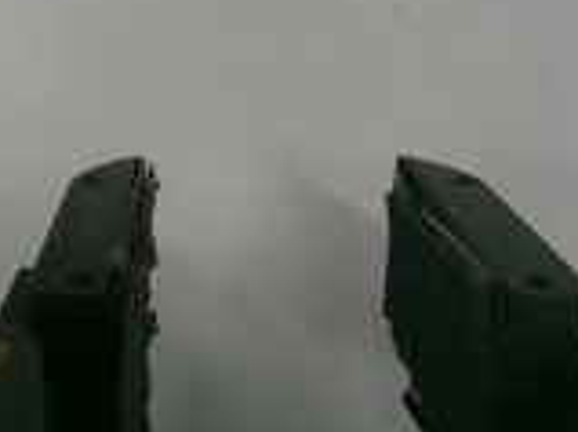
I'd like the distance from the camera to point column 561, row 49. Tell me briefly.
133 millimetres from the camera.
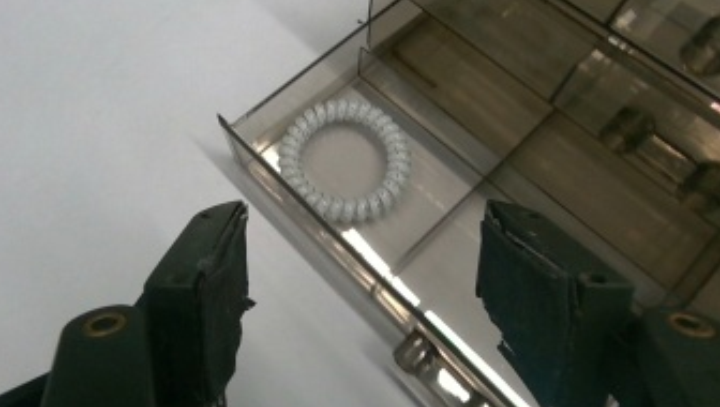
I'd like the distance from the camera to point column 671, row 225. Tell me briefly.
185 millimetres from the camera.
